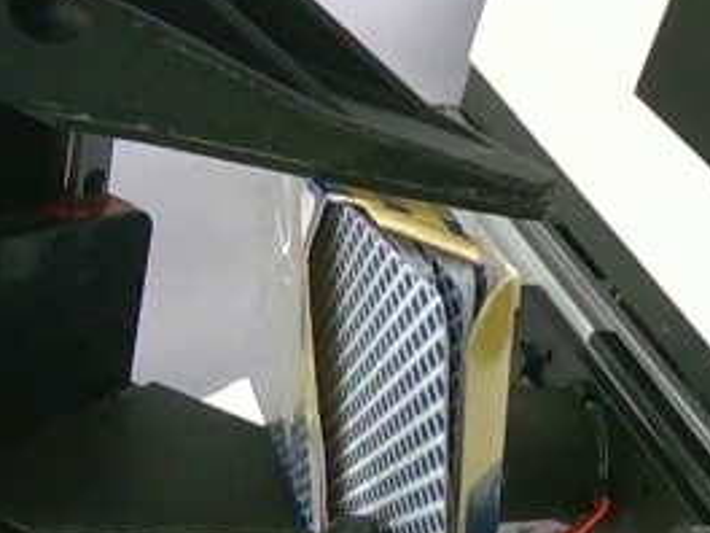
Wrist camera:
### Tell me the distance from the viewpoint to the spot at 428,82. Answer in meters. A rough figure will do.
About 0.70 m.

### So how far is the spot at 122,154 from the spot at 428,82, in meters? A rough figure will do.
About 0.19 m.

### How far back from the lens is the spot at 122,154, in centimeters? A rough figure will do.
About 68 cm.

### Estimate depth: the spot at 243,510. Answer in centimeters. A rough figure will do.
About 19 cm.

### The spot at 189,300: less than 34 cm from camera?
Nope.

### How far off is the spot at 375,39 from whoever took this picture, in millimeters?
About 676 mm.

